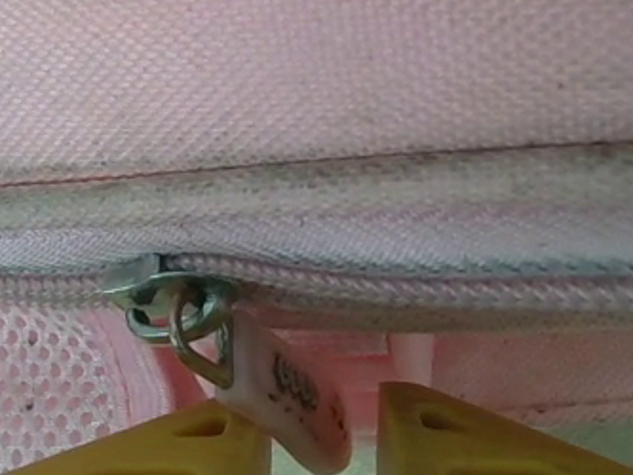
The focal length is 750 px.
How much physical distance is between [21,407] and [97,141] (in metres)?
0.064

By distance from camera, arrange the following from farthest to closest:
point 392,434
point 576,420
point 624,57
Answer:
point 576,420, point 392,434, point 624,57

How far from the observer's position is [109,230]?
7.3 centimetres

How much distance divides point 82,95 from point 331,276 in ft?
0.096

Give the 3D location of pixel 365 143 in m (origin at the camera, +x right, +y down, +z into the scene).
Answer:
(0.004, -0.008, 0.066)

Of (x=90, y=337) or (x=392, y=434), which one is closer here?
(x=392, y=434)

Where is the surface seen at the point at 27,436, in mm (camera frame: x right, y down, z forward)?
(-45, 30, 119)

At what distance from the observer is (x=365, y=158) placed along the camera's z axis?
66 mm

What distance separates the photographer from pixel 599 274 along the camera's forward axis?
6.4cm

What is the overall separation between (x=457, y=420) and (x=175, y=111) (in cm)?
4.5

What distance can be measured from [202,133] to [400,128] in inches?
0.72

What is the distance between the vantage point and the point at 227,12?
0.064 meters

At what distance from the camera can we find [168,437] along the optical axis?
8.0cm

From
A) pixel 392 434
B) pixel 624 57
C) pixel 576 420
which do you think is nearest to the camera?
pixel 624 57

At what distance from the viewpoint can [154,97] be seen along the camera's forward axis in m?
0.068

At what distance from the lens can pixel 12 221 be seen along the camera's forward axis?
7.6 centimetres

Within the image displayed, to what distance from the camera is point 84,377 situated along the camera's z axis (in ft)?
0.380

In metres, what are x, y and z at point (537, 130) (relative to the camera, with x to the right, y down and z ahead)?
(0.019, -0.009, 0.062)

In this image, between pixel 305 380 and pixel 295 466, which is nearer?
pixel 305 380

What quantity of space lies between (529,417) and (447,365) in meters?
0.016

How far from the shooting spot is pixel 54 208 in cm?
7.4

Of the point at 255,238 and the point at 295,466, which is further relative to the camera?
the point at 295,466
